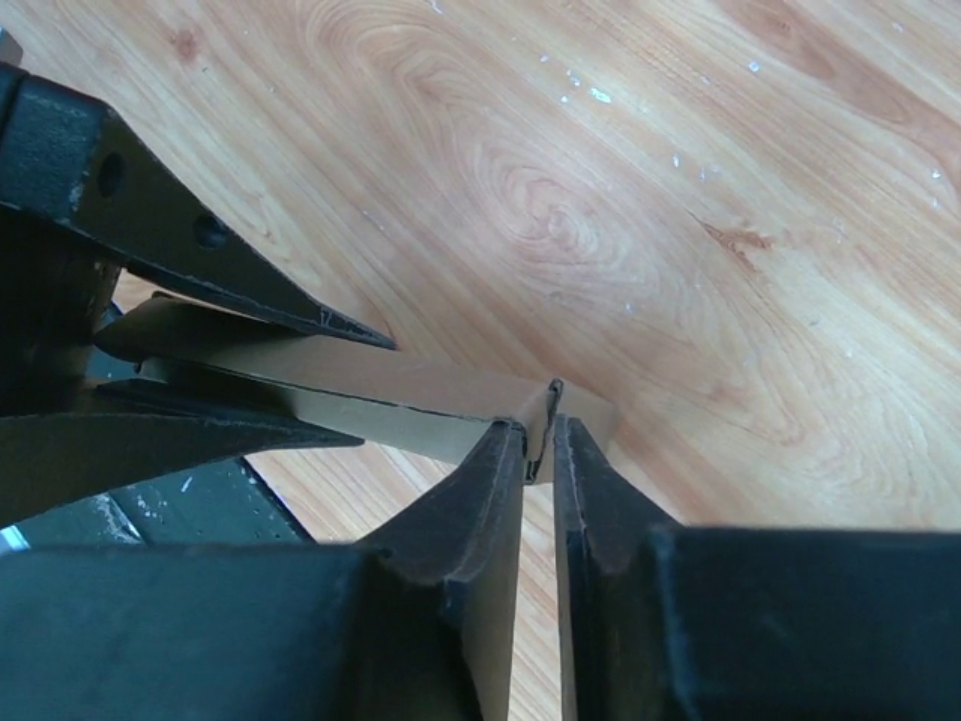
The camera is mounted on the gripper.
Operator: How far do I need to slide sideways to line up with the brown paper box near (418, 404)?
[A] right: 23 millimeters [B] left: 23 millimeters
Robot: B
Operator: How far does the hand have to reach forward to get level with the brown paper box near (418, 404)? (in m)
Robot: 0.011 meters
